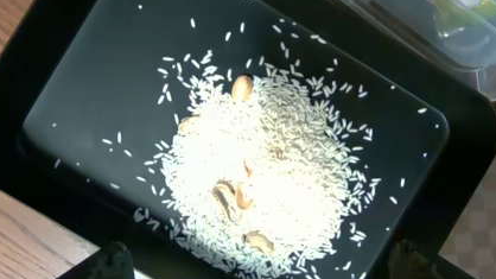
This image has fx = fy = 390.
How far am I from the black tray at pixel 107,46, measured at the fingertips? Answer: I estimate 20.3 cm.
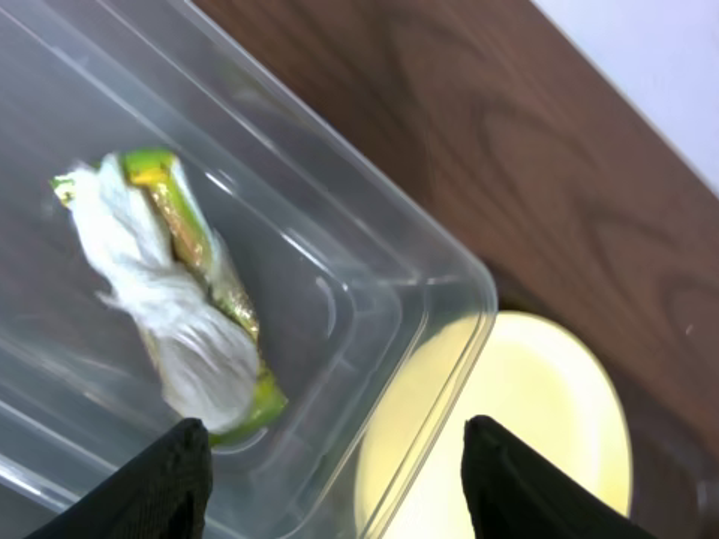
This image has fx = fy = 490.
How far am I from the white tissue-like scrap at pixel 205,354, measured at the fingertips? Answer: I estimate 12.2 cm.
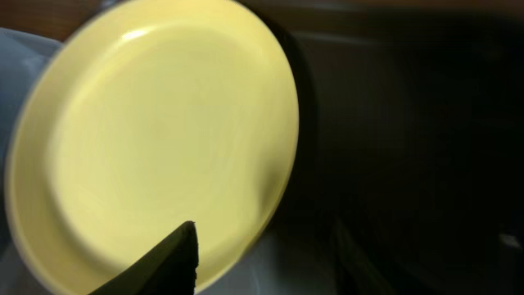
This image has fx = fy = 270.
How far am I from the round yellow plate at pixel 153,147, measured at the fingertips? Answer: I estimate 10.4 cm.
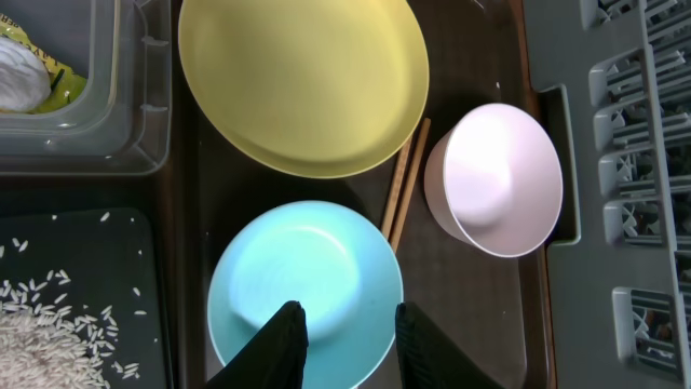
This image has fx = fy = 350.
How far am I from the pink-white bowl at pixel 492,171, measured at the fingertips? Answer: I estimate 26.3 cm.
